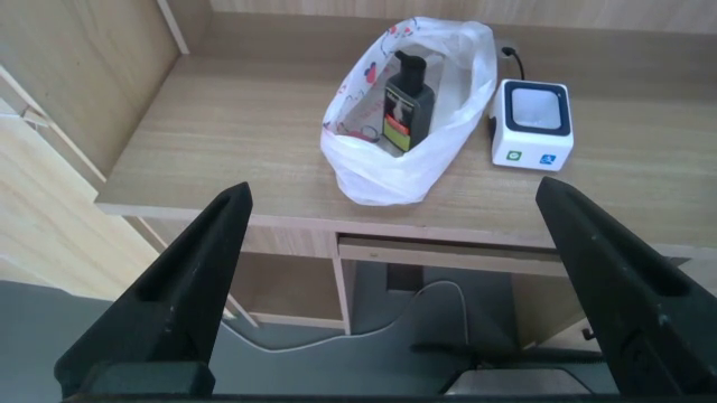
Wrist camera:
Suppose the bag @ 382,179 gets the label 'smaller item' and the bottle @ 409,100 gets 'larger item'. Is that labeling mistaken?
A: yes
B: no
Answer: A
Which would be more likely to stick out past the edges of a small coaster if placed on it, the bag @ 382,179 or the bottle @ 409,100?
A: the bottle
B: the bag
Answer: B
